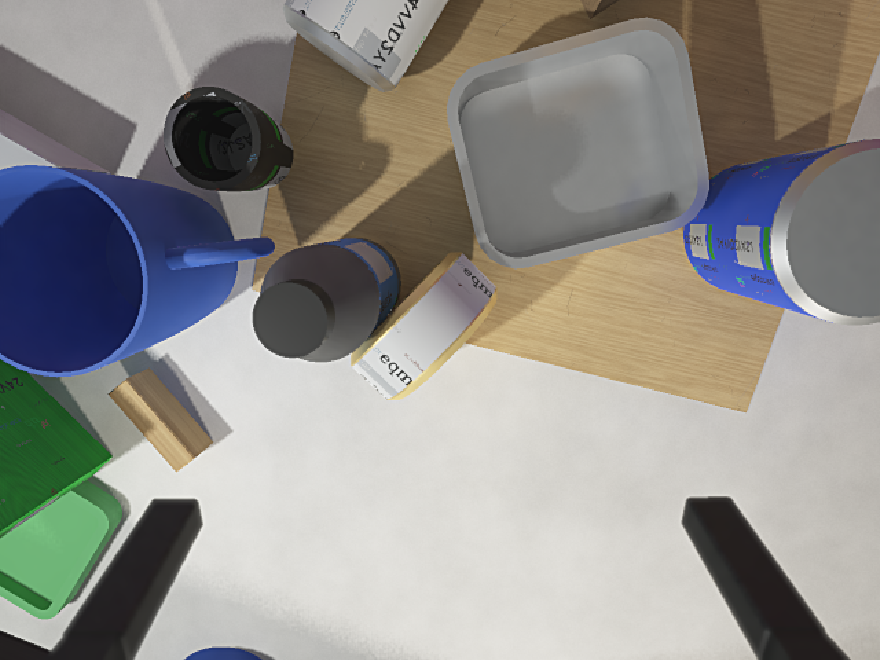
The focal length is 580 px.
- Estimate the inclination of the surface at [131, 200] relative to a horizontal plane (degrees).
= 90
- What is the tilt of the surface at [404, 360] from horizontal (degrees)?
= 15
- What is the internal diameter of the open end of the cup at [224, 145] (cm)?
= 4.0
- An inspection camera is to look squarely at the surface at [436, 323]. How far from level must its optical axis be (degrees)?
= 72
